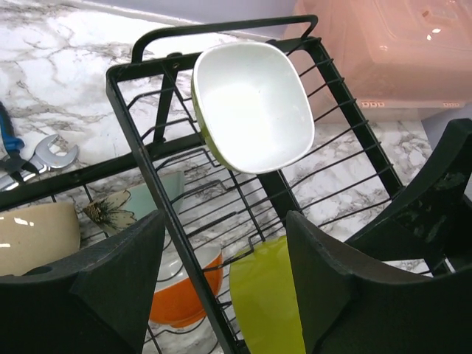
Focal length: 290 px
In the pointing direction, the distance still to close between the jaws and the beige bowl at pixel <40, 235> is 4.8 cm.
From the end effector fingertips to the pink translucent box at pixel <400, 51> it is 42.0 cm.
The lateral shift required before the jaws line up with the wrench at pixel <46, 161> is 24.5 cm left.
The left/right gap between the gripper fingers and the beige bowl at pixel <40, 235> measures 17.5 cm left.
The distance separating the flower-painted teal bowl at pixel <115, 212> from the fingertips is 18.8 cm.
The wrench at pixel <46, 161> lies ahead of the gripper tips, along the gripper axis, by 17.9 cm.
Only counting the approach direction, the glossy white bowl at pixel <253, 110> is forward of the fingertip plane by 13.3 cm.
